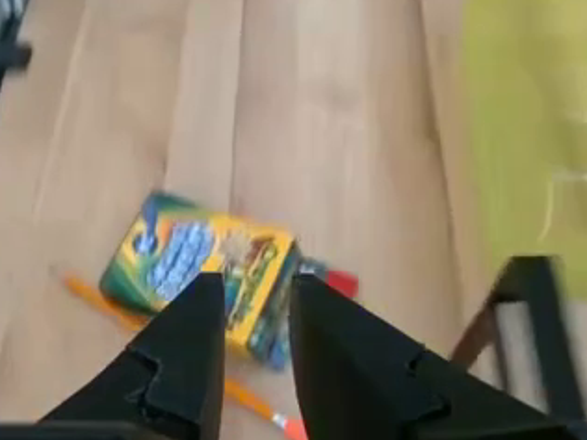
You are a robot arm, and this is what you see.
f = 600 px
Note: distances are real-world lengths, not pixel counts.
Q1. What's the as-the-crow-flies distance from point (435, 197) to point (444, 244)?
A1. 3.3 centimeters.

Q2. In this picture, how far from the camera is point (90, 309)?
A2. 36.4 centimeters.

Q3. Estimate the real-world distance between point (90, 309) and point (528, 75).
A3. 33.2 centimeters.

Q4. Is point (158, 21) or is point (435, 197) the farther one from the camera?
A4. Point (158, 21).

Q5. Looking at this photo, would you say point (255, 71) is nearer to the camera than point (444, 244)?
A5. No.

